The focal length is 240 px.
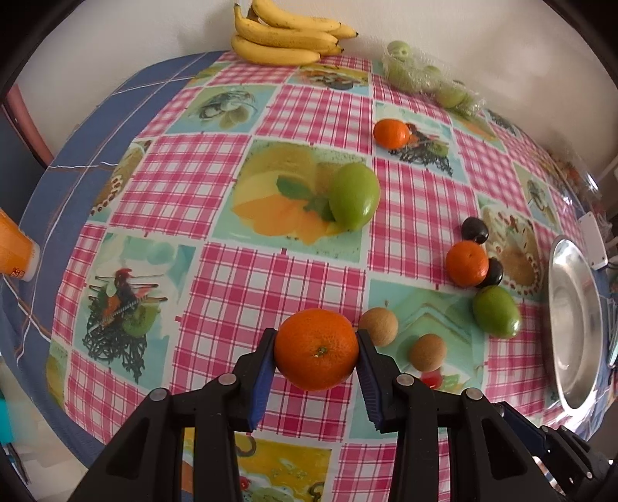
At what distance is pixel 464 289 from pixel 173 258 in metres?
0.238

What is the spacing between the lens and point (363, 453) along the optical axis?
0.405 ft

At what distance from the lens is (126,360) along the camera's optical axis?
0.129 meters

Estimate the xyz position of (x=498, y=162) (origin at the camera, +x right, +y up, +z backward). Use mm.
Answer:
(274, 162, -243)

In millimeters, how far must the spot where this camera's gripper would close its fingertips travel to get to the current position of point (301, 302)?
32

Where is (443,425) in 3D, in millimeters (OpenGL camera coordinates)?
(47, -56, -63)

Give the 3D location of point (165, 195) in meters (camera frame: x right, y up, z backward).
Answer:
(-0.135, 0.070, -0.179)

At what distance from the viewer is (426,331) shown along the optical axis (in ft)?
0.517

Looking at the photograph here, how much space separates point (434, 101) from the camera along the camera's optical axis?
0.273 m

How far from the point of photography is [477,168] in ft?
0.753

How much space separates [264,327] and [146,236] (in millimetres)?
129

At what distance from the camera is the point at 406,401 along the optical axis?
6.8 centimetres

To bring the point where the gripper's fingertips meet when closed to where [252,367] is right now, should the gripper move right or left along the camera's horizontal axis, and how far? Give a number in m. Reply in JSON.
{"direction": "left", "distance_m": 0.024}

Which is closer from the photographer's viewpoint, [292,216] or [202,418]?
[202,418]

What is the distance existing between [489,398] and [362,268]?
0.164 meters

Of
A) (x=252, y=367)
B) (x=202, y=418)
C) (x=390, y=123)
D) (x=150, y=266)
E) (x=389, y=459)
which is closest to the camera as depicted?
(x=202, y=418)

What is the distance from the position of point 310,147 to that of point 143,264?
0.604ft

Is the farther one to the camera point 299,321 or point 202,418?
point 299,321

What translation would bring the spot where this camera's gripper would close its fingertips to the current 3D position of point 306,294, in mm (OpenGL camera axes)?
(-5, 19, -30)

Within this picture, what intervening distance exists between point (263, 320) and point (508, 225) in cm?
28.0

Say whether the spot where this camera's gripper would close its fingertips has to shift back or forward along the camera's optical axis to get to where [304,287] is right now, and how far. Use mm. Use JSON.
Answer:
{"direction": "forward", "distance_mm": 32}

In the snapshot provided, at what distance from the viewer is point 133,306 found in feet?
0.471

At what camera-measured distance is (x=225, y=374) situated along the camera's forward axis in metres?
0.080

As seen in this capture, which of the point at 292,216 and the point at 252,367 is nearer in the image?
the point at 252,367

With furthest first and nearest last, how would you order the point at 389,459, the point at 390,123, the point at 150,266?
the point at 390,123
the point at 150,266
the point at 389,459

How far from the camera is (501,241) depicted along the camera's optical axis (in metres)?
0.195
